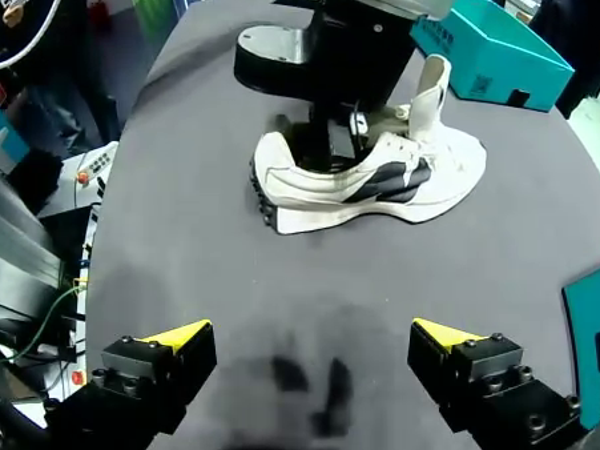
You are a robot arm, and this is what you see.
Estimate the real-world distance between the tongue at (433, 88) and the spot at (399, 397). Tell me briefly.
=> approx 11.1 inches
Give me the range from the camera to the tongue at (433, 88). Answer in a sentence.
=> It's about 7.5 inches away.
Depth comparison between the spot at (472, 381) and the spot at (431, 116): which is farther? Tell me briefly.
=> Probably the spot at (431, 116).
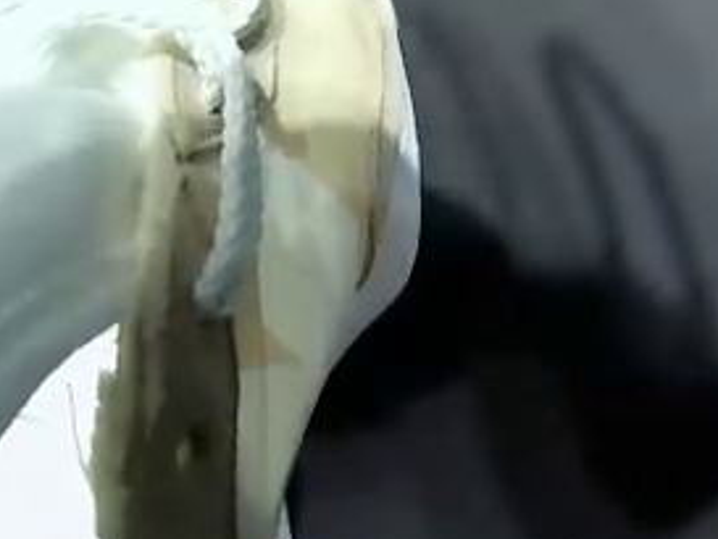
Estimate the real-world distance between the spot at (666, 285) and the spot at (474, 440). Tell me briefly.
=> approx 3.3 inches
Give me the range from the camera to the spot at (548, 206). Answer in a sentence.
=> It's about 6.6 inches away.
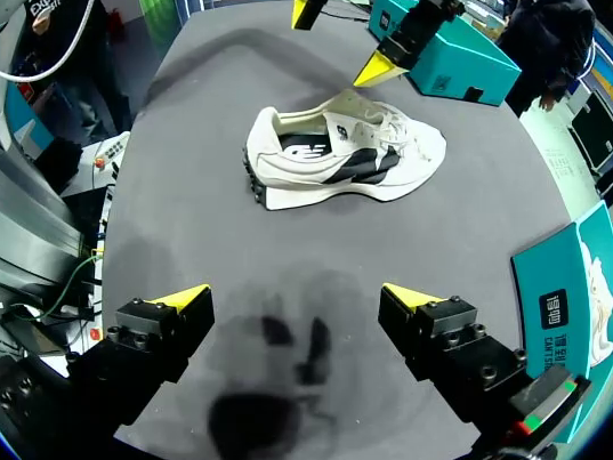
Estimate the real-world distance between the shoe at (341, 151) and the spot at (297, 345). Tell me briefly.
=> approx 8.6 inches
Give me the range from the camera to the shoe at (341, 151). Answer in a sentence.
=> It's about 9.6 inches away.
